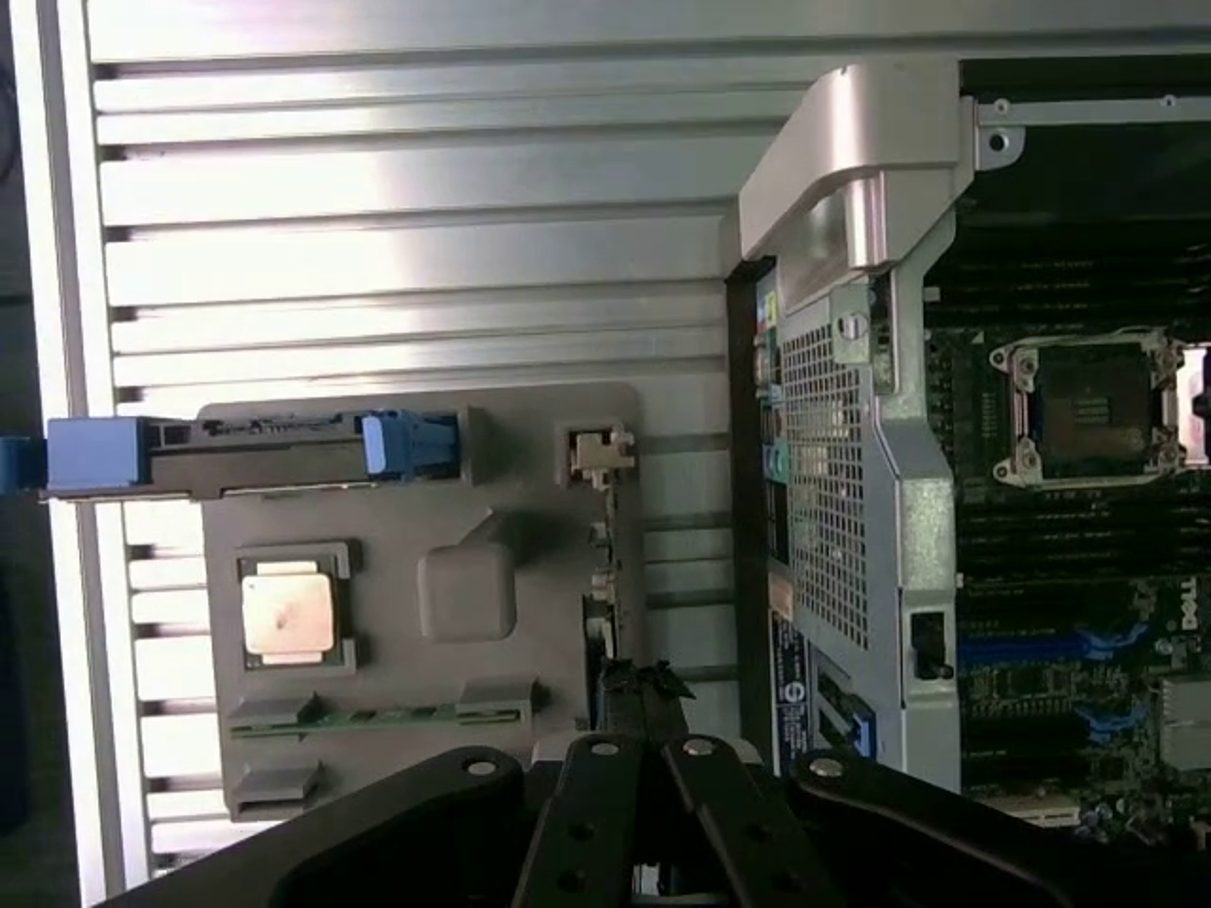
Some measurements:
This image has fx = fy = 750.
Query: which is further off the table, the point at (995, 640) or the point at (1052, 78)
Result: the point at (1052, 78)
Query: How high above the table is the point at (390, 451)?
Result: approximately 0.160 meters
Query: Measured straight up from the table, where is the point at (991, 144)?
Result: approximately 0.164 meters
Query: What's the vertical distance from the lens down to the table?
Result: approximately 0.379 meters
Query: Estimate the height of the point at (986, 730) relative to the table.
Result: approximately 0.016 meters
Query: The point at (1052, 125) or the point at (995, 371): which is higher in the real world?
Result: the point at (1052, 125)
